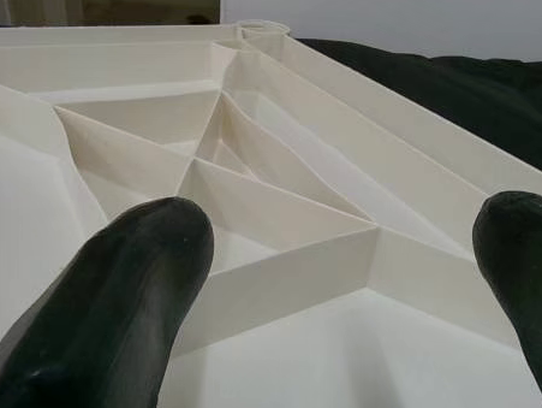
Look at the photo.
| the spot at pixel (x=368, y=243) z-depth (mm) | 201 |
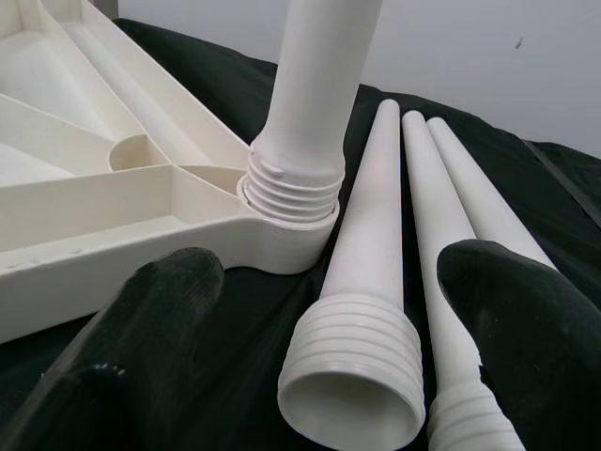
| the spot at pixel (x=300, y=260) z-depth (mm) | 173 |
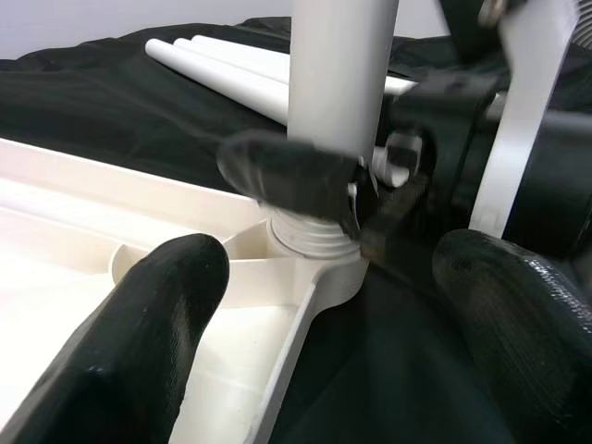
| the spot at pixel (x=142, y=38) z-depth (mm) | 517 |
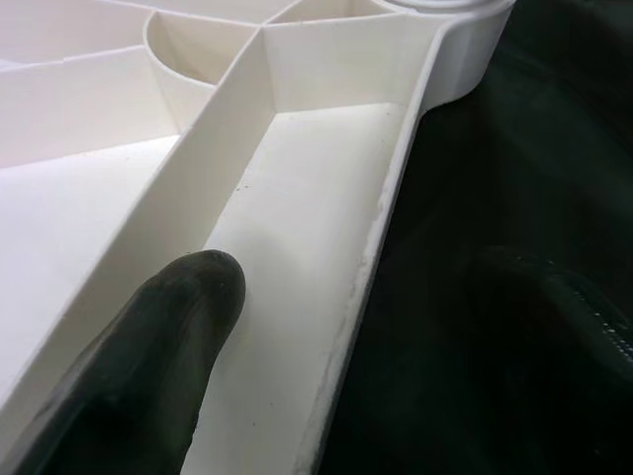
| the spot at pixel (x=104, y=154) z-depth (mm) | 163 |
